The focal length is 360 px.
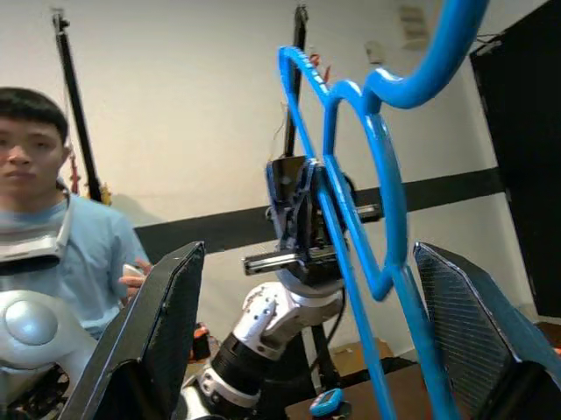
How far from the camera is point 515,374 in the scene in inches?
2.53

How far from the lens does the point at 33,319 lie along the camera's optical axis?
11.25 inches

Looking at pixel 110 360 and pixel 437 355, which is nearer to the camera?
pixel 110 360

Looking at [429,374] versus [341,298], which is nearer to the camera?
[429,374]

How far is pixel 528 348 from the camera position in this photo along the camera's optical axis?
0.209 feet

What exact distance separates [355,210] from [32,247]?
94.6cm

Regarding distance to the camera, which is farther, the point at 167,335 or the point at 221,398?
the point at 221,398

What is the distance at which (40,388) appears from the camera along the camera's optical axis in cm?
30.2

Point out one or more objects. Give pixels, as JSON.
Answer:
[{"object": "hanger", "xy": [351, 220]}]

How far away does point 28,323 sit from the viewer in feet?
0.927

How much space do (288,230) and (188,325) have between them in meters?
0.187

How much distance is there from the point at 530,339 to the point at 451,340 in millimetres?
21

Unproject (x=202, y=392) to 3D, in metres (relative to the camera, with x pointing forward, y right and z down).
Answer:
(0.343, -0.076, 0.184)

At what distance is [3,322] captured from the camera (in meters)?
0.276

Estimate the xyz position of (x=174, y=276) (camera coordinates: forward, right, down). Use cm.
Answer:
(8.3, -2.5, 1.7)

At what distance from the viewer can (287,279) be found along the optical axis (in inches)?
11.26

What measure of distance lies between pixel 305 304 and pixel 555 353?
254 millimetres

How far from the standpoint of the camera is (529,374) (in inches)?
2.50
